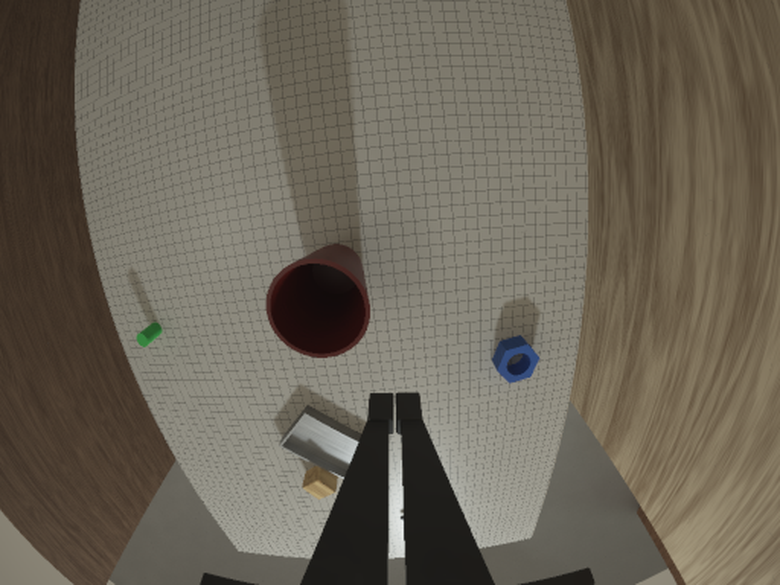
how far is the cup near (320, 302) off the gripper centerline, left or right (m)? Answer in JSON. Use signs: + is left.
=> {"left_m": 0.060}
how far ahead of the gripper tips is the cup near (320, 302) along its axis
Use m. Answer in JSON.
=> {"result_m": 0.147}
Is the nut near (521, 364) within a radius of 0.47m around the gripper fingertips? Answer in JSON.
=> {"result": true}
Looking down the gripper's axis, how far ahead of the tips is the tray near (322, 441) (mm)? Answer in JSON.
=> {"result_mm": 159}
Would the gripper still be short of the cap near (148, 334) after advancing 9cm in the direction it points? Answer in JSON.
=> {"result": true}
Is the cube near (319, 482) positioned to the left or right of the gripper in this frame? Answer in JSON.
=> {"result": "left"}
